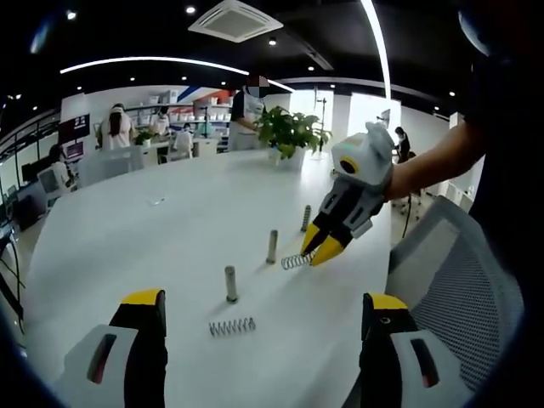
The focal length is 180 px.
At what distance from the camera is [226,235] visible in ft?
1.134

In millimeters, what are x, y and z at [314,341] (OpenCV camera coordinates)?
(52, 149, 161)

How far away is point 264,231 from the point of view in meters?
0.372

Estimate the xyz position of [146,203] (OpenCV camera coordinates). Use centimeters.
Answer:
(-36.8, -2.1, 45.2)

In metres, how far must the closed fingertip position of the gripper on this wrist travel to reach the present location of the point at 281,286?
0.136

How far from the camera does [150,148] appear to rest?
2170 mm

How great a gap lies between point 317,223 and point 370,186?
0.297 feet

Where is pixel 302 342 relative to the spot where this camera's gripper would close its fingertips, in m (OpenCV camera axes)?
(0.034, 0.091, 0.044)

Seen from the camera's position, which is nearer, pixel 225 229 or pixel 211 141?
pixel 225 229

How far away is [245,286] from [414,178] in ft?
1.015

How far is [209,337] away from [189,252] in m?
0.166

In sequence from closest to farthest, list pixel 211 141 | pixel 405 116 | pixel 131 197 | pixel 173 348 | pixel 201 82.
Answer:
1. pixel 173 348
2. pixel 131 197
3. pixel 211 141
4. pixel 405 116
5. pixel 201 82

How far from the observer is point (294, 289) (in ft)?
0.776

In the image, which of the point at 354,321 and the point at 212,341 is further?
the point at 354,321

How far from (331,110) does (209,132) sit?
3.566 m

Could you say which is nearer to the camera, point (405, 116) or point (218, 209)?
point (218, 209)

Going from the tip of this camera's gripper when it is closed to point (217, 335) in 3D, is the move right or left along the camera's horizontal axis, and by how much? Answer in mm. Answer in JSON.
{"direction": "left", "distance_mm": 62}

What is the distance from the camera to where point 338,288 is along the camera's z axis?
23.7cm

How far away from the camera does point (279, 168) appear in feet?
3.018

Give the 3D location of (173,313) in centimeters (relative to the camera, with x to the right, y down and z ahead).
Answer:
(-12.0, 12.9, 17.6)

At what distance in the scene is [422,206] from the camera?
2.979m

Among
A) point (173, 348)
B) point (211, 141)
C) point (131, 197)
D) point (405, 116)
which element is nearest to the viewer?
point (173, 348)

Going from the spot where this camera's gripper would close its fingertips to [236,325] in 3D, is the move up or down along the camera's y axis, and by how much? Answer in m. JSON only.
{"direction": "down", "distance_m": 0.076}

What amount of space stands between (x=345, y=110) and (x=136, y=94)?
5.817 m

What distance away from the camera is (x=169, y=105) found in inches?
138.22

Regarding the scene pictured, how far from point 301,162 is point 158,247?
79.8 centimetres

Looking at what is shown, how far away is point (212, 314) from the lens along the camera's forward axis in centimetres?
18.7
